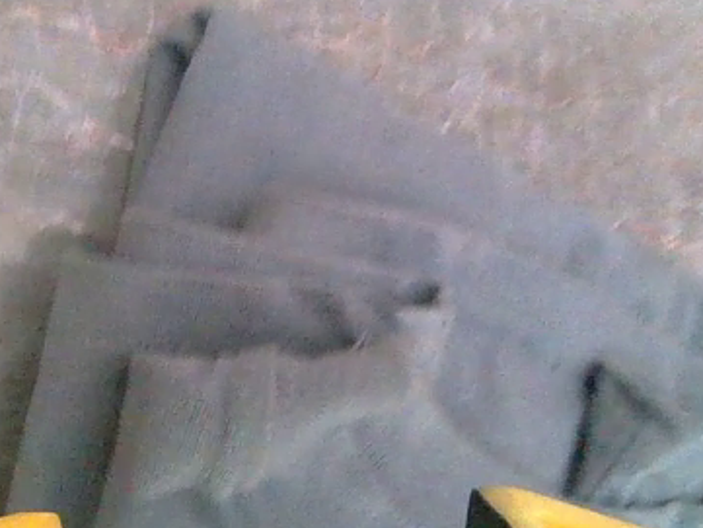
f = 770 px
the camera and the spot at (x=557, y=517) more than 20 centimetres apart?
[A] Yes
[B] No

[B]

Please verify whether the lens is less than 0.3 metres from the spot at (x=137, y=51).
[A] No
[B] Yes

[B]

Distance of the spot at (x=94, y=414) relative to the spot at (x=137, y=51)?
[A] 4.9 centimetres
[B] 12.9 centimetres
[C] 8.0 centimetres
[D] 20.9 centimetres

[C]

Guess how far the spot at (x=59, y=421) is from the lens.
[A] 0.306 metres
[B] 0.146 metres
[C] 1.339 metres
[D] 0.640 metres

[B]

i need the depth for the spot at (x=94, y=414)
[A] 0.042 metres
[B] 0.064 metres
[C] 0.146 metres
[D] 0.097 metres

[C]

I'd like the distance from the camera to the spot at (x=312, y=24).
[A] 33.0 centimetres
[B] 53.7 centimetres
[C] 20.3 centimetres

[C]

